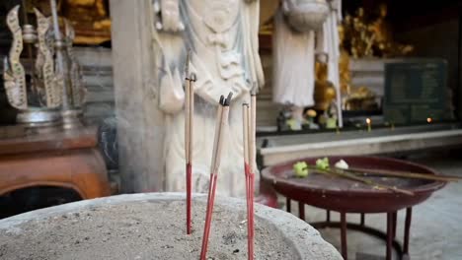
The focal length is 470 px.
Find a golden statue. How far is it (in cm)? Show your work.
Pixel: (323, 89)
Edges: (321, 63), (324, 110)
Apparent size = sqrt((324 - 321)^2 + (110 - 63)^2) = 47 px
Physical size: about 22.5 cm
Depth = focal length * physical size / apparent size = 470 * 22.5 / 47 = 225.0 cm
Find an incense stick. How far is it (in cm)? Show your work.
Pixel: (189, 138)
Edges: (189, 51), (189, 232)
Apparent size = 232 - 51 = 181 px
Physical size: about 25.3 cm
Depth = focal length * physical size / apparent size = 470 * 25.3 / 181 = 65.7 cm
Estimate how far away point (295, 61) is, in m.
1.849
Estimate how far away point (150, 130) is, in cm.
121.6
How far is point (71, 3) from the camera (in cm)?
201.5
